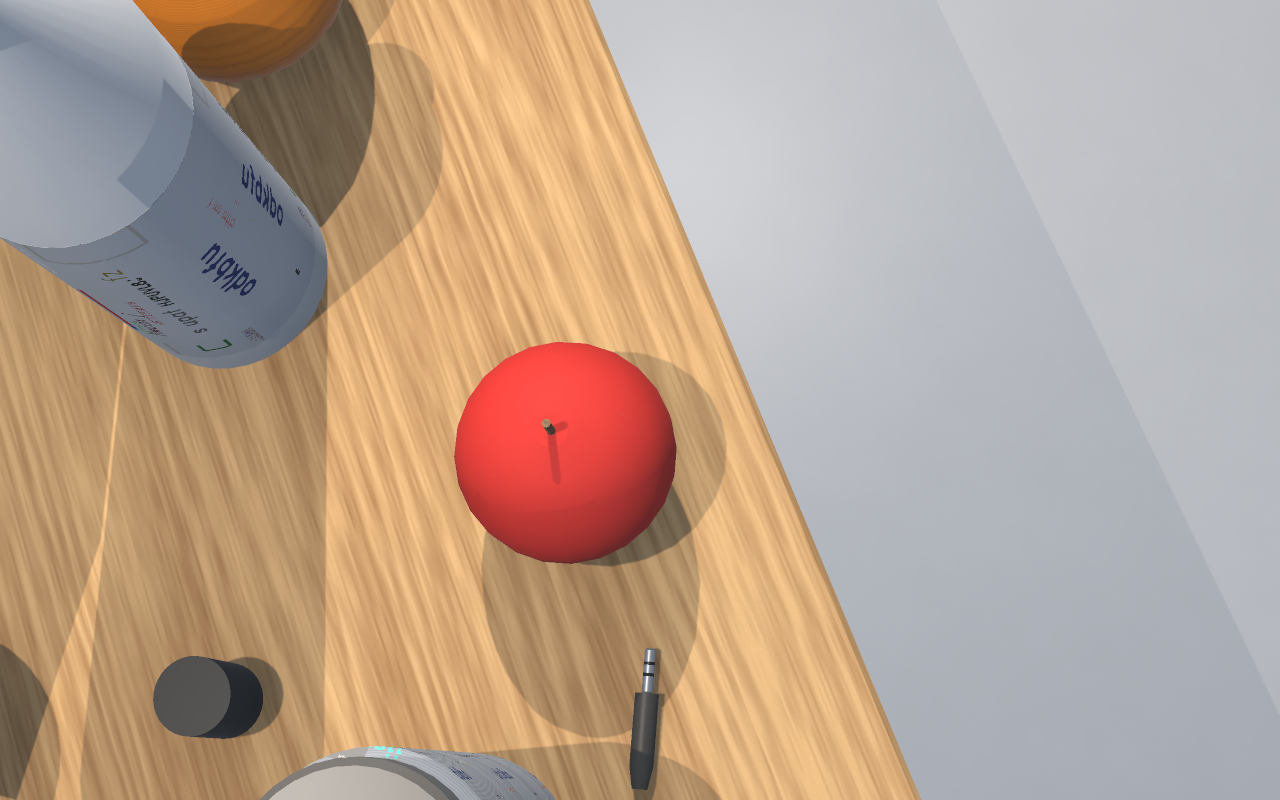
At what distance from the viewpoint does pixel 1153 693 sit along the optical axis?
51.10 inches

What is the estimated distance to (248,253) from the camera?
0.47m

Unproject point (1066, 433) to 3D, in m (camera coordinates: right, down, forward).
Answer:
(0.366, 0.029, 1.354)

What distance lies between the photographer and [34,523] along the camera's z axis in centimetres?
53.1

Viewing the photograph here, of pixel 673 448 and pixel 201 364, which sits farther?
pixel 201 364

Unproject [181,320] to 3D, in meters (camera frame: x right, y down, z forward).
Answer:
(-0.140, -0.024, 0.483)

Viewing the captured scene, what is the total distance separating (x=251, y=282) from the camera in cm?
48.6

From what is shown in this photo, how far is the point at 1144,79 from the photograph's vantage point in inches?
55.94

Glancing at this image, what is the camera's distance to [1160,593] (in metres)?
1.32

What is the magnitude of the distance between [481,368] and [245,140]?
0.11 metres

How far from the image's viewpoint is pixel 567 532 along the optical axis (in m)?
0.46

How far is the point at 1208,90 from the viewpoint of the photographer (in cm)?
141.3

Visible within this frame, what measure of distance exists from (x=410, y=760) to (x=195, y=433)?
19.8 centimetres

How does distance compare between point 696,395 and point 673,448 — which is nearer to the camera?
point 673,448

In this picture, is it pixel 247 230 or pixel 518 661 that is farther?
pixel 518 661

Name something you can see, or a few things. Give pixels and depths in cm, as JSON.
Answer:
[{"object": "cap", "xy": [207, 698], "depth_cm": 48.0}]

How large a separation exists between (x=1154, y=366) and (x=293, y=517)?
1008 mm

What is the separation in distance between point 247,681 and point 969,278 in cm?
100.5
